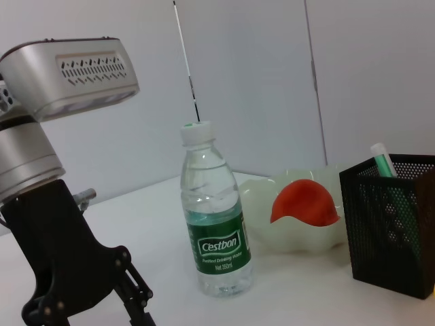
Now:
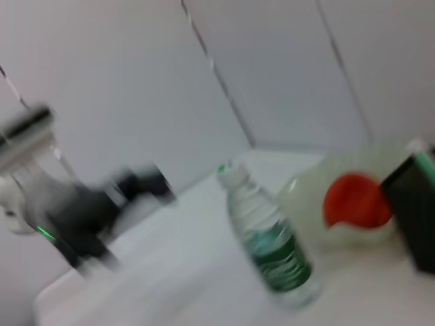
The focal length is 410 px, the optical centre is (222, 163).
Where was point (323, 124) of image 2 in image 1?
[282, 150]
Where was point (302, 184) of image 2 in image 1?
[253, 191]
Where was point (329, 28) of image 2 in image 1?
[312, 52]
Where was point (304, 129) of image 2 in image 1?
[263, 153]
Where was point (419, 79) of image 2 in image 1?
[384, 114]
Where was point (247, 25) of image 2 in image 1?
[233, 39]
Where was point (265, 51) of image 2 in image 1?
[244, 68]
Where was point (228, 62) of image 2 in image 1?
[204, 74]
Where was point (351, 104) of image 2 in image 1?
[314, 133]
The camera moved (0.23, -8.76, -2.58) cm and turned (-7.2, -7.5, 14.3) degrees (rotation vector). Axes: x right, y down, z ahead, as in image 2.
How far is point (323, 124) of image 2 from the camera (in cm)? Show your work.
Match in image 1: (282, 150)
Lens distortion: small
Without the rotation = (282, 150) rotated by (7.2, 7.5, -14.3) degrees = (327, 75)
Disparity in y = 75 - 124 = -49 px
Pixels from centre = 75 - 163 = -88 px
Depth = (focal length · move down - pixels from centre · move ahead) / disparity = (410 · (-8.76) - (-88) · (-2.58)) / (-49) = (-3591.6 - 227.04) / (-49) = -3818.64 / (-49) = 77.9 cm
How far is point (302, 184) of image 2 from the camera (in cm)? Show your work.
Match in image 1: (253, 191)
Lens distortion: small
Without the rotation = (253, 191) rotated by (7.2, 7.5, -14.3) degrees = (307, 124)
Disparity in y = 124 - 184 = -60 px
Pixels from centre = 124 - 163 = -39 px
Depth = (focal length · move down - pixels from centre · move ahead) / disparity = (410 · (-8.76) - (-39) · (-2.58)) / (-60) = (-3591.6 - 100.62) / (-60) = -3692.22 / (-60) = 61.5 cm
